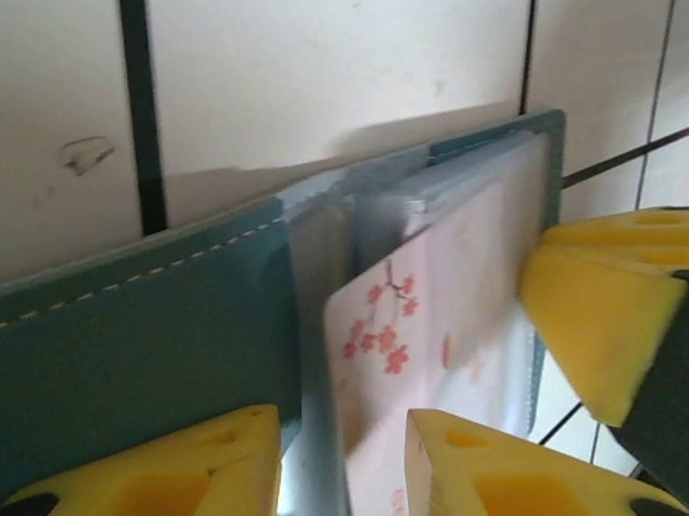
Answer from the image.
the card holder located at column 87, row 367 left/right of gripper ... left
